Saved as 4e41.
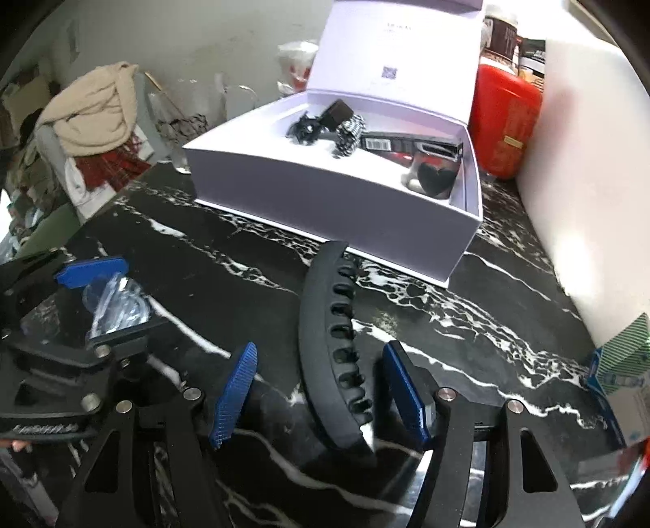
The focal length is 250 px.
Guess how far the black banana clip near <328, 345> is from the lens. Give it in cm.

11.3 centimeters

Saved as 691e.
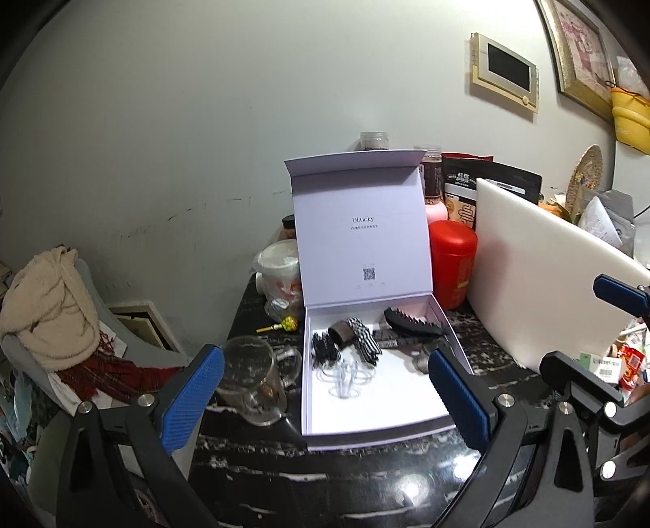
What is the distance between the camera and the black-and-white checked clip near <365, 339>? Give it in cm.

37.0 centimeters

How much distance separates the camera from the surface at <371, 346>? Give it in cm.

35.7 centimeters

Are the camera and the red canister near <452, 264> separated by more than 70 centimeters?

no

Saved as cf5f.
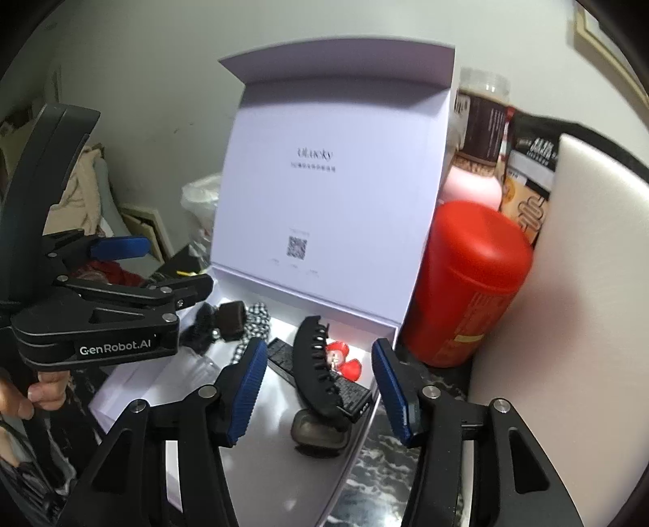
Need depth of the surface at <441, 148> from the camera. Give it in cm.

17.0 centimeters

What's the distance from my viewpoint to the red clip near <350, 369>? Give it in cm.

22.9 centimeters

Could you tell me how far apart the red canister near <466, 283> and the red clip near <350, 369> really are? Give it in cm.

13.4 centimeters

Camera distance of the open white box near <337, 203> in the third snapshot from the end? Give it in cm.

14.7 centimeters

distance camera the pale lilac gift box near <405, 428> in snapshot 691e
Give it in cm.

24.1 centimeters

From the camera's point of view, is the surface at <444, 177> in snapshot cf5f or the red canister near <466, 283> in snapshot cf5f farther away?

the surface at <444, 177> in snapshot cf5f

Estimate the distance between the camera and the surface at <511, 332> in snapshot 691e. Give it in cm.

32.1 centimeters

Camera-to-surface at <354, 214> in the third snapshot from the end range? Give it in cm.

14.8 centimeters

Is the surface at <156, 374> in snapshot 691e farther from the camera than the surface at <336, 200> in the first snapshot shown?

yes

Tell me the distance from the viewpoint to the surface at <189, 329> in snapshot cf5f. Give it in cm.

25.4 centimeters

